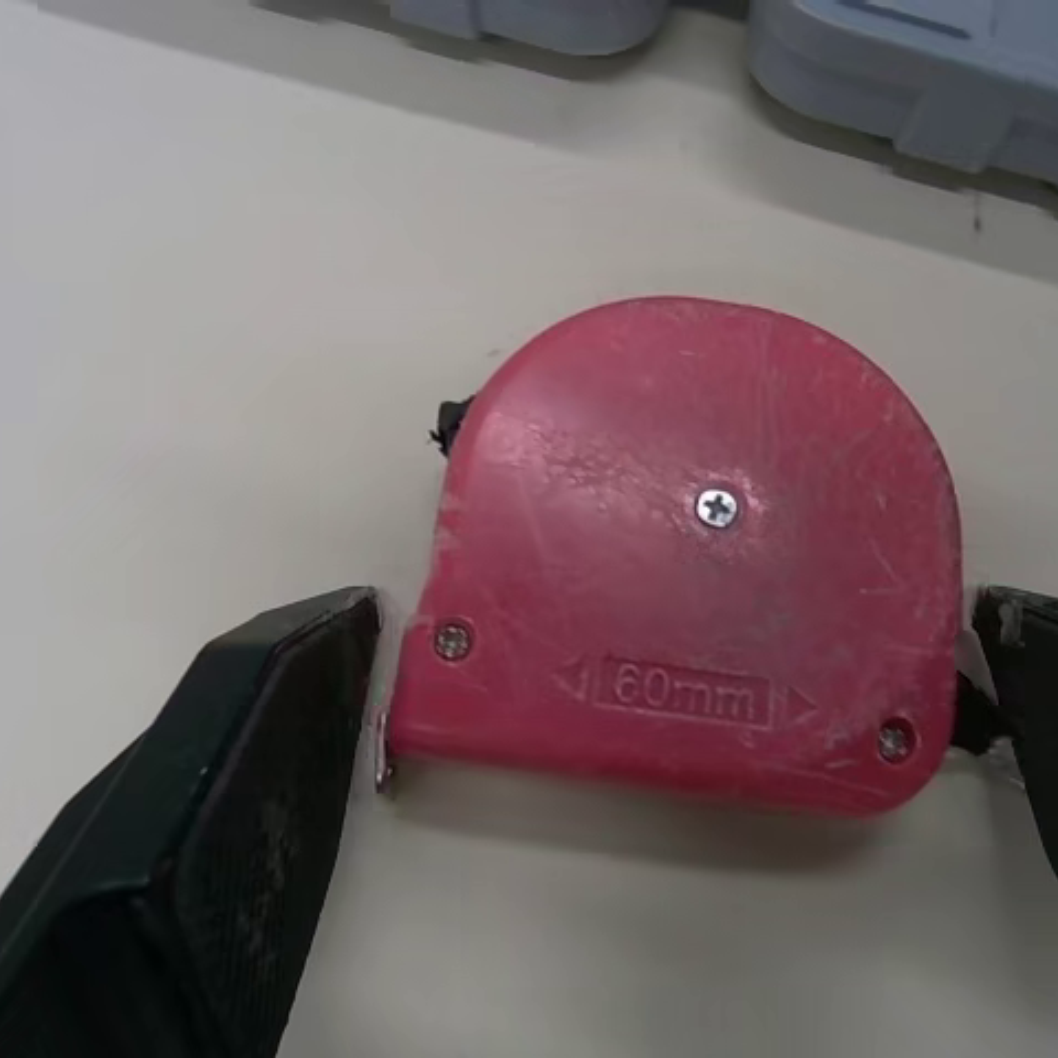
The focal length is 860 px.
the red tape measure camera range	8cm
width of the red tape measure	5cm
